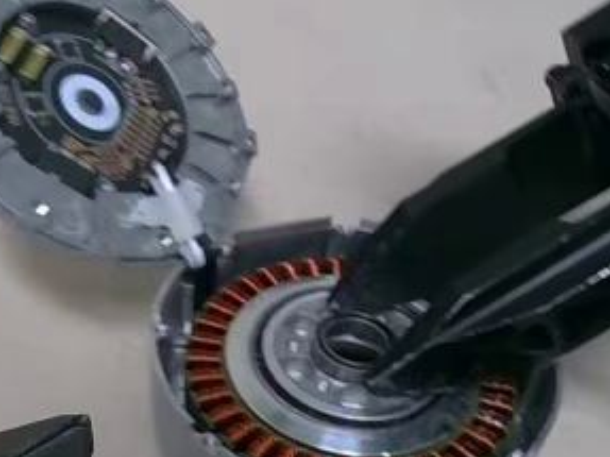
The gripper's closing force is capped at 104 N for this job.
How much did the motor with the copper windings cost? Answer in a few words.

Can't tell from the photo

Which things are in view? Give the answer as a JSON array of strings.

["open motor housing with copper windings", "round grey cover with a circuit board", "white cable connector", "black gripper", "pale work surface"]

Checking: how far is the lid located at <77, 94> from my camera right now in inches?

Around 8.1in

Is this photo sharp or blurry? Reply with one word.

Blurry

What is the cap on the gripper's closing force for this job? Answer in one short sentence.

The closing force is capped at 104 N.

